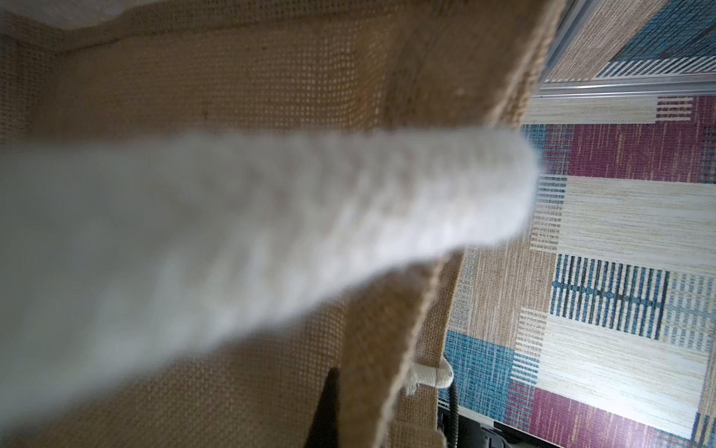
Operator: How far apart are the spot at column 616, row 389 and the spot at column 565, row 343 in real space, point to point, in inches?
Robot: 5.2 in.
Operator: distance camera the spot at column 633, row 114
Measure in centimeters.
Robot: 63.1 cm.
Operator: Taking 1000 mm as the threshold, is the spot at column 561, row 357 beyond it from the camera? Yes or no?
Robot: No.
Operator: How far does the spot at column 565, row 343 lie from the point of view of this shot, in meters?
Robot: 0.677 m.
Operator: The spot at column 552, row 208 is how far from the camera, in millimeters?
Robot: 698 mm.
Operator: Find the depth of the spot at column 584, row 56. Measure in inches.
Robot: 22.0 in.
